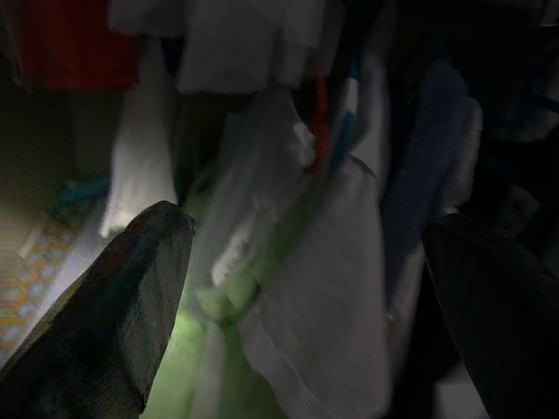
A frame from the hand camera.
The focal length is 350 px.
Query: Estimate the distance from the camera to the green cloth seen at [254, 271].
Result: 11.4 inches
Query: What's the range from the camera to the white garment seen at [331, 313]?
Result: 9.0 inches
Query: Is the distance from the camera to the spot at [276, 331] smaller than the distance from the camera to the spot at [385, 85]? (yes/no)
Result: yes
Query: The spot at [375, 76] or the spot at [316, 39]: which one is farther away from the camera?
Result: the spot at [375, 76]
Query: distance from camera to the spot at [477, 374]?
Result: 3.0 inches
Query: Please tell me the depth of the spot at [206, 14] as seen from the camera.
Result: 7.7 inches
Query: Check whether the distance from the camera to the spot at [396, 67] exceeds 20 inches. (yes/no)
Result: no
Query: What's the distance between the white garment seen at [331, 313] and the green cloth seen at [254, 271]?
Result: 3.3 inches
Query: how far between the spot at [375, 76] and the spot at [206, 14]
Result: 5.8 inches
